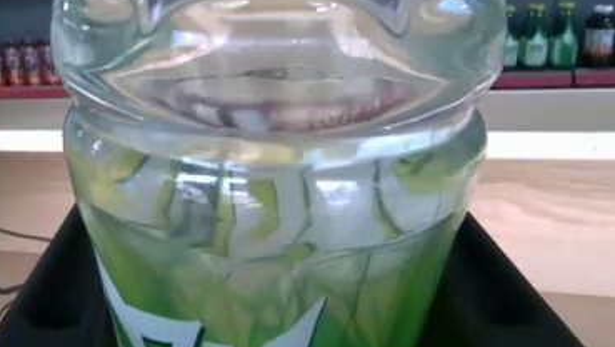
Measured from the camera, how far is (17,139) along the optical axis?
1.380 ft

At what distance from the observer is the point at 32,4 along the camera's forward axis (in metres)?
1.818

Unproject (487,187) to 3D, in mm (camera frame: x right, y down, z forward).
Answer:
(146, 12, 482)

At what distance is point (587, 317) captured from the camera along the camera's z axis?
465mm

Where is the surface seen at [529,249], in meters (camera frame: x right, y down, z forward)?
(0.183, 0.064, 0.491)

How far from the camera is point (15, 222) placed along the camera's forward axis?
54.6 cm

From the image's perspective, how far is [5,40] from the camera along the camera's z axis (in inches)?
68.23

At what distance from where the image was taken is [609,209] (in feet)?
1.545

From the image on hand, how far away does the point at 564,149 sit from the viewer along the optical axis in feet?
1.221

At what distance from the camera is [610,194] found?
0.467m

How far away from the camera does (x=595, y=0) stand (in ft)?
5.985
